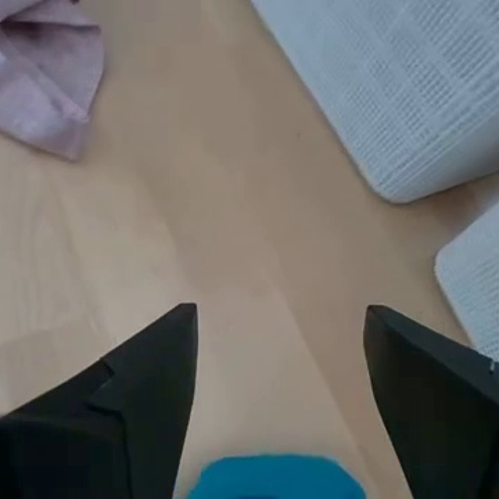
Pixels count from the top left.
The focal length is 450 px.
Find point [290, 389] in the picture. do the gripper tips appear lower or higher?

higher

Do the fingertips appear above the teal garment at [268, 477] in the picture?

yes

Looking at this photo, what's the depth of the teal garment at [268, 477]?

about 20.6 cm

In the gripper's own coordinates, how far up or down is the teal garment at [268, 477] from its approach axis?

11.5 cm down

